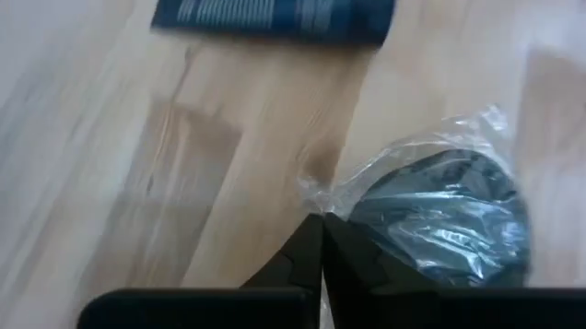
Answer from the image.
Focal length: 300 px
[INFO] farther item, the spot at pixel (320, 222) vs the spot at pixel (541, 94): the spot at pixel (541, 94)
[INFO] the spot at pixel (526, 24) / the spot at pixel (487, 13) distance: 2.8 centimetres
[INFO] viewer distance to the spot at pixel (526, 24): 18.8 centimetres
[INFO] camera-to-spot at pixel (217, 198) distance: 13.2 centimetres
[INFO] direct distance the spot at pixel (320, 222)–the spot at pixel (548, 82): 18.7 centimetres
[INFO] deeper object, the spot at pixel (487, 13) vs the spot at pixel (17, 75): the spot at pixel (487, 13)
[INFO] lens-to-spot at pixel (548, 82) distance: 18.2 centimetres
